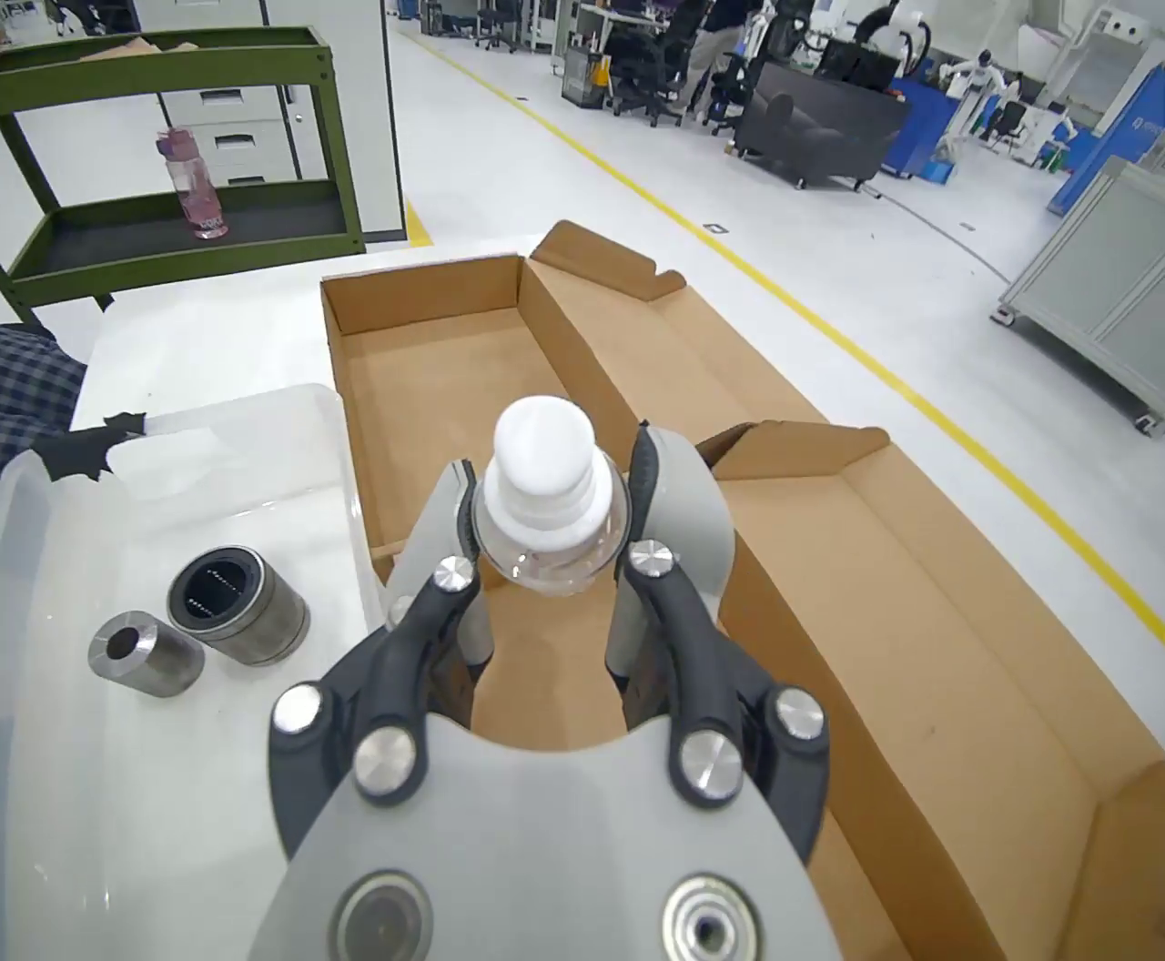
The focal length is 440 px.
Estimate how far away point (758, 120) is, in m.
3.252
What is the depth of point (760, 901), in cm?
4.5
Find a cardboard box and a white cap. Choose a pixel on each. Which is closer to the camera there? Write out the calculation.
Cardboard box: pixel (997, 789), depth ≈ 23.1 cm
White cap: pixel (548, 479), depth ≈ 8.3 cm
Compare the depths: 8.3 < 23.1
Closer to the camera: white cap
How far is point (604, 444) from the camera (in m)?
0.406
